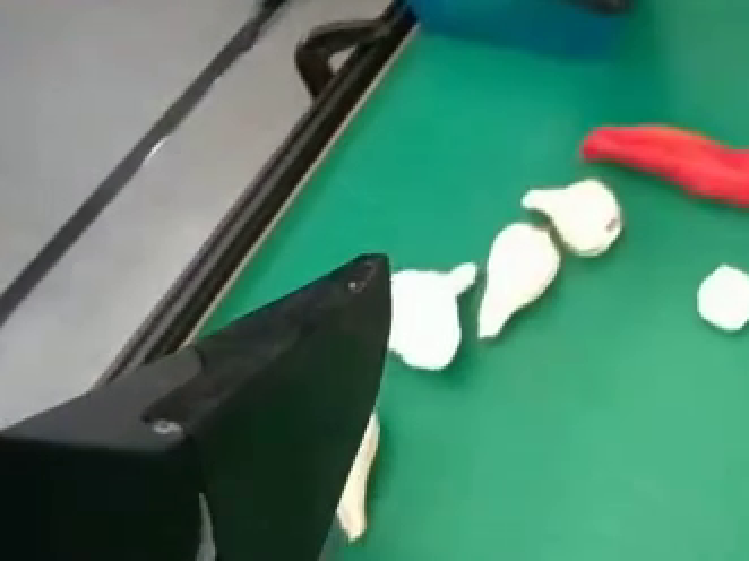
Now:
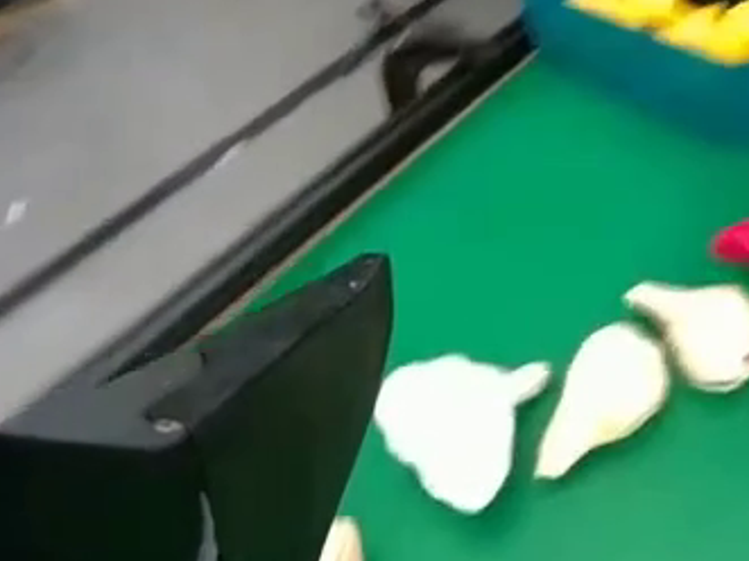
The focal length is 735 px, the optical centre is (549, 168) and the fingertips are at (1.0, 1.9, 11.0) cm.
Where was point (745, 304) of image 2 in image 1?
[604, 189]
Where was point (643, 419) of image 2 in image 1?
[545, 285]
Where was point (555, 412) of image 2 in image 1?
[484, 294]
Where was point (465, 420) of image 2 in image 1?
[422, 310]
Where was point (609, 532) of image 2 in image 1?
[535, 361]
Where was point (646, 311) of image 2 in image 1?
[535, 209]
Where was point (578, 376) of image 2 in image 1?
[494, 266]
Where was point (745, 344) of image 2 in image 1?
[607, 218]
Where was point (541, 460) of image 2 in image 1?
[481, 327]
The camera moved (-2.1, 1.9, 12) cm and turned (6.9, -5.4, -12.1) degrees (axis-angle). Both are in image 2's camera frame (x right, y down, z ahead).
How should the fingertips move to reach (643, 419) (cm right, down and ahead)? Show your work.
Same point in image 1: (545, 285)
Lens distortion: small
With the camera's turn undone = (545, 285) rotated by (-6.9, 5.4, 12.1) degrees = (580, 382)
Shift in x = 580 − 643 = -63 px
Pixels from centre = 580 − 549 = 31 px
Depth = (focal length × move right − pixels from centre × move ahead) ÷ shift = (735 × (-2.1) − 31 × 12) ÷ (-63) = (-1543.5 − 372) ÷ (-63) = -1915.5 ÷ (-63) = 30.4 cm
Right of the camera = (x − centre x) × depth ÷ focal length = (643 − 549) × 30.4 ÷ 735 = 3.9 cm
Down from the camera = (y − centre y) × depth ÷ focal length = (419 − 168) × 30.4 ÷ 735 = 10.4 cm
Offset = (right, down, depth) − fingertips = (3.9, 10.4, 30.4) − (1.0, 1.9, 11.0) = (2.9, 8.5, 19.4) cm
Between the fingers? no
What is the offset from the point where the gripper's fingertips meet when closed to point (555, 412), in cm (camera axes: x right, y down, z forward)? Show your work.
Same point in image 1: (484, 294)
Lens distortion: small
With the camera's turn undone = (484, 294) rotated by (-6.9, 5.4, 12.1) degrees = (517, 376)
Shift in x = 517 − 555 = -38 px
Pixels from centre = 517 − 549 = -32 px
Depth = (focal length × move right − pixels from centre × move ahead) ÷ shift = (735 × (-2.1) − (-32) × 12) ÷ (-38) = (-1543.5 − (-384)) ÷ (-38) = -1159.5 ÷ (-38) = 30.5 cm
Right of the camera = (x − centre x) × depth ÷ focal length = (555 − 549) × 30.5 ÷ 735 = 0.2 cm
Down from the camera = (y − centre y) × depth ÷ focal length = (412 − 168) × 30.5 ÷ 735 = 10.1 cm
Offset = (right, down, depth) − fingertips = (0.2, 10.1, 30.5) − (1.0, 1.9, 11.0) = (-0.8, 8.2, 19.5) cm
Between the fingers? no
